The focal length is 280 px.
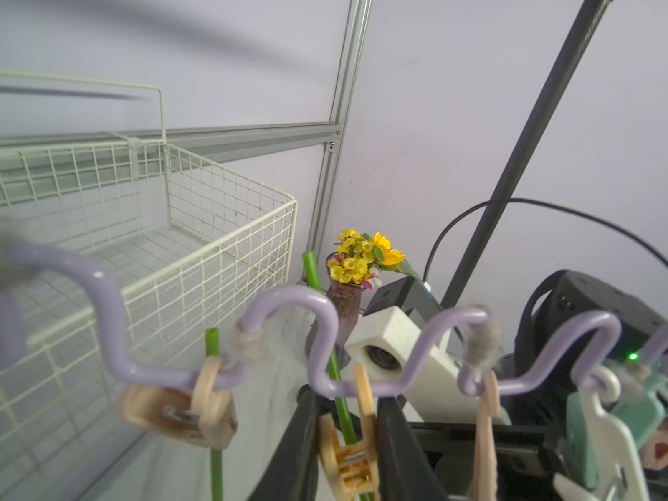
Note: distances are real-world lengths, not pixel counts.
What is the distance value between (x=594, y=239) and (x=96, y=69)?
75.7 centimetres

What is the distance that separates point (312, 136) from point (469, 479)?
0.533 m

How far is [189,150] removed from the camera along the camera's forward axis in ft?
1.019

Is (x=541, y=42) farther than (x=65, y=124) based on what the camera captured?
Yes

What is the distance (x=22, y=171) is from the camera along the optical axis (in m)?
0.193

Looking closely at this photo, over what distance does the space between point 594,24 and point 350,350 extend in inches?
10.69

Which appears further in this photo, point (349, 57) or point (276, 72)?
point (349, 57)

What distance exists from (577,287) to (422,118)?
0.496m

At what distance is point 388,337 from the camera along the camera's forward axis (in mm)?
128

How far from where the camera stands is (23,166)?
7.59 inches

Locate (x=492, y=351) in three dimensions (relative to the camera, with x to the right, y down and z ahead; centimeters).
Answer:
(5.1, 3.0, 8.8)

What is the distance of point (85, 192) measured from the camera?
250 mm

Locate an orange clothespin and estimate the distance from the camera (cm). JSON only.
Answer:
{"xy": [348, 463], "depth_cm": 8.6}

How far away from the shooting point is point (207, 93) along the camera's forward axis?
0.327m

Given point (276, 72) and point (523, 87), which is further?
point (523, 87)

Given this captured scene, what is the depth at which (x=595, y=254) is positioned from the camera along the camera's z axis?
0.524 metres

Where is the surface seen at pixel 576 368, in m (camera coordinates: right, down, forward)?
(0.092, 0.042, 0.102)

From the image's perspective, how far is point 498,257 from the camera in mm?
603
